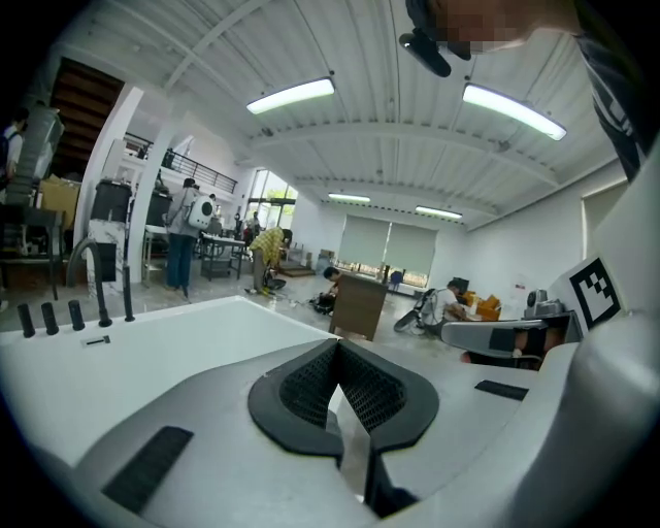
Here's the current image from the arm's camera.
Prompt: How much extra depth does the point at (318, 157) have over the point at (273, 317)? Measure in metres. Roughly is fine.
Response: 2.3 meters

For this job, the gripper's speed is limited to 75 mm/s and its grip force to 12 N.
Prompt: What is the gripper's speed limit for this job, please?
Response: 75 mm/s

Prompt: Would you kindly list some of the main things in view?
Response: There are several people, tables, window blinds, a railing and a dark gripper in view.

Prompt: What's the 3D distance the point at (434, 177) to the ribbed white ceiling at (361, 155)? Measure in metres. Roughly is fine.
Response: 1.6 meters

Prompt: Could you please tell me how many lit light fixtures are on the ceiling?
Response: Four

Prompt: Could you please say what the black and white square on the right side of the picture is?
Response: A printed square marker

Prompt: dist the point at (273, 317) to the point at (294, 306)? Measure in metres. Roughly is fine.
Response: 1.7 meters

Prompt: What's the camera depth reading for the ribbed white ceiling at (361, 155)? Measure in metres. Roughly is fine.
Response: 2.7 meters

